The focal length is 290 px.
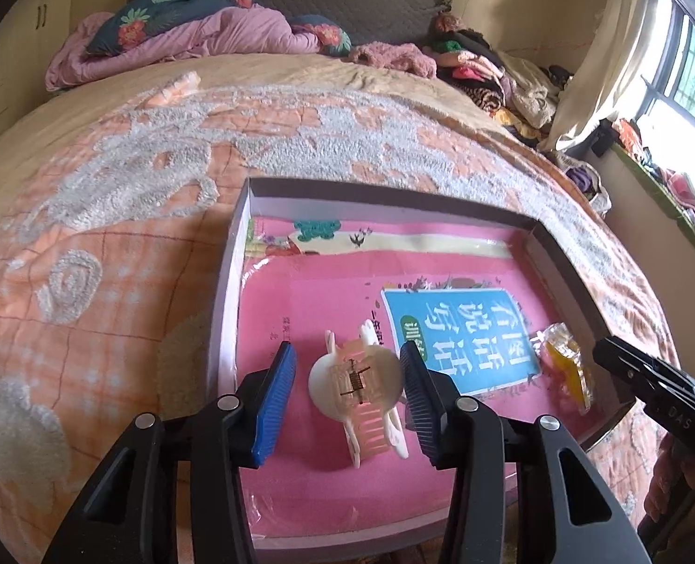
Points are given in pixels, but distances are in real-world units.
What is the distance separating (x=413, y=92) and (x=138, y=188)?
33.04 inches

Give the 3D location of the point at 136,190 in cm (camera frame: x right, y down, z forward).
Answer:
(-20.6, -8.9, 21.4)

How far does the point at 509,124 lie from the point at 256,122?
5.018 feet

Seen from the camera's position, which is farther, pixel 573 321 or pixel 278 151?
pixel 278 151

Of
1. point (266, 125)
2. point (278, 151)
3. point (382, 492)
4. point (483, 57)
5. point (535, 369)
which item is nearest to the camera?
point (382, 492)

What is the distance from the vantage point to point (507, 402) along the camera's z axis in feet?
0.524

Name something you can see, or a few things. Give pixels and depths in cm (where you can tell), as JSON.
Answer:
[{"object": "shallow box", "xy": [235, 262], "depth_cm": 16.3}, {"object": "purple blanket", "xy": [183, 34]}, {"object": "bangle bag", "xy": [563, 365]}]

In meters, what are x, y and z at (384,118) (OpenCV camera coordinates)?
(0.068, -0.302, 0.466)

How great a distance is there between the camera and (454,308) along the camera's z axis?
0.660 ft

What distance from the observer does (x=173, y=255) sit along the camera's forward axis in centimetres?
17.8

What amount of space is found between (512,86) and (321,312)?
175.0cm

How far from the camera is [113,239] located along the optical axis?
16.5 cm

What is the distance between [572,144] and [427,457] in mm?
1844

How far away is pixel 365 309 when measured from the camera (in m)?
0.185

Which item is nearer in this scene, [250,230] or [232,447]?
[232,447]

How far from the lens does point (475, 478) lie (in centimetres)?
4.7

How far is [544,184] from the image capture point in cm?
47.6

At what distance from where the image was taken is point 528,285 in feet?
0.800
